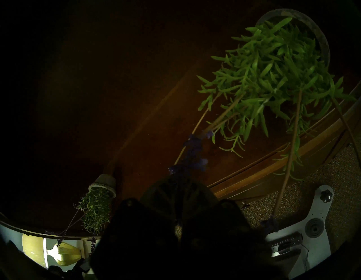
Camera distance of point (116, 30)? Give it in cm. 24.4 cm
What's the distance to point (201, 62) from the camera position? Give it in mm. 321 mm
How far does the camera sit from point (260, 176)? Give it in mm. 185 mm
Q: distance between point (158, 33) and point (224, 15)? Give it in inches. 6.0 in
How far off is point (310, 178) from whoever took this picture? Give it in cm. 60.5 cm
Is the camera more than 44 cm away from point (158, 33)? No
